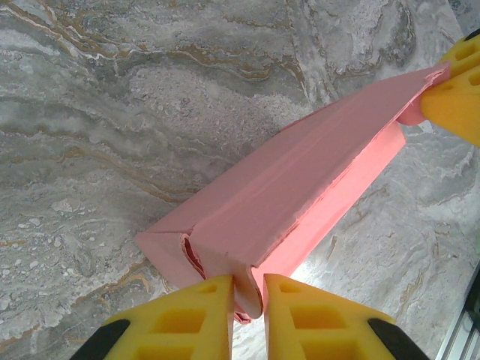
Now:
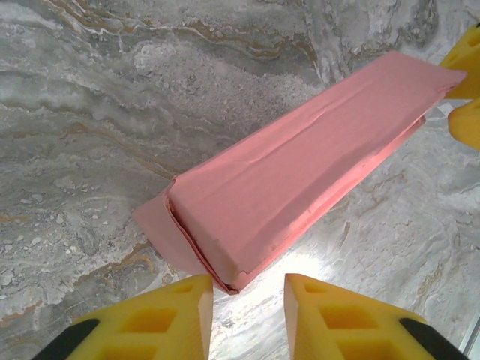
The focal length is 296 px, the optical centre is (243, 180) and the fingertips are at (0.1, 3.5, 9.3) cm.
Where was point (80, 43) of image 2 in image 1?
[77, 68]
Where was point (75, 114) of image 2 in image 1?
[72, 138]
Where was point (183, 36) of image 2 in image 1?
[177, 59]
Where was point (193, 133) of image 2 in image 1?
[186, 154]
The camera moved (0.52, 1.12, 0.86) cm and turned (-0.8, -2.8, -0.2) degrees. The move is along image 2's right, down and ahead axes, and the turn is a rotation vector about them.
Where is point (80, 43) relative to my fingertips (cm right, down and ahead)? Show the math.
Match in image 1: (77, 68)
Lens distortion: small
Without the rotation = (77, 68) rotated by (0.8, 2.8, 0.2) degrees = (95, 66)
Parallax in y = 66 - 43 = 23 px
Pixels from centre = 66 - 180 = -114 px
Depth = (focal length × move down - pixels from centre × move ahead) / parallax = (296 × 1.12 - (-114) × 0.86) / 23 = (331.52 - (-98.04)) / 23 = 429.56 / 23 = 18.7 cm
Right of the camera ≈ -10.5 cm
Down from the camera ≈ -8.8 cm
From the fingertips = (right, down, depth) - fingertips = (-10.5, -8.8, 18.7) - (0.1, 3.5, 9.3) = (-10.6, -12.3, 9.4) cm
Between the fingers? no
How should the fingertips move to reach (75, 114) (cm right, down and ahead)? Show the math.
Match in image 1: (72, 138)
Lens distortion: small
Without the rotation = (72, 138) rotated by (0.8, 2.8, 0.2) degrees = (91, 134)
Parallax in y = 134 - 114 = 20 px
Pixels from centre = 134 - 180 = -46 px
Depth = (focal length × move down - pixels from centre × move ahead) / parallax = (296 × 1.12 - (-46) × 0.86) / 20 = (331.52 - (-39.56)) / 20 = 371.08 / 20 = 18.6 cm
Right of the camera ≈ -10.7 cm
Down from the camera ≈ -4.2 cm
From the fingertips = (right, down, depth) - fingertips = (-10.7, -4.2, 18.6) - (0.1, 3.5, 9.3) = (-10.8, -7.7, 9.3) cm
Between the fingers? no
